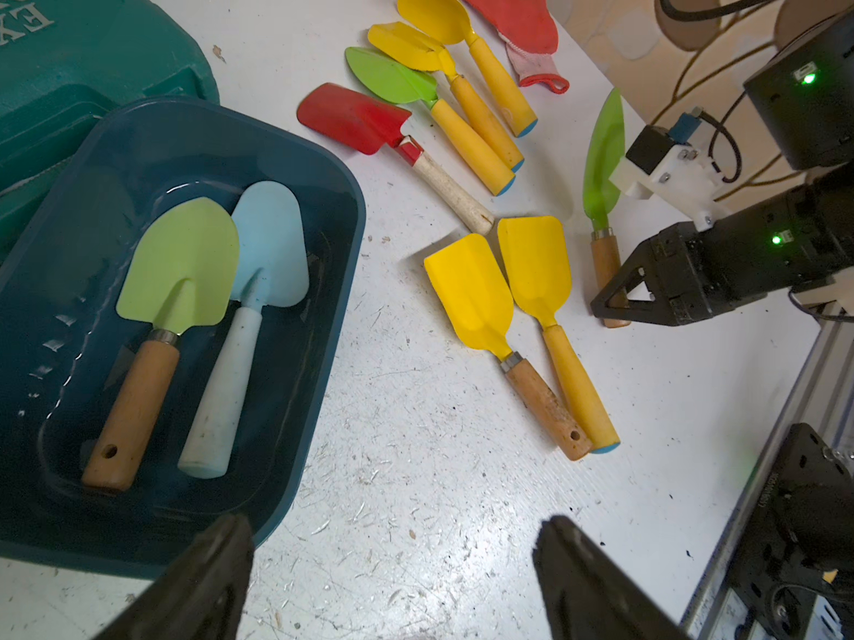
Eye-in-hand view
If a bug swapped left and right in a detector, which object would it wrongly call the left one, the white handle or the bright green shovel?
the bright green shovel
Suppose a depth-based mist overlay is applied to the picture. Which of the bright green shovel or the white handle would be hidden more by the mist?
the bright green shovel
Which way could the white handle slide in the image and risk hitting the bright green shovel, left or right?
right
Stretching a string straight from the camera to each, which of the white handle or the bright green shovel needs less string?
the white handle
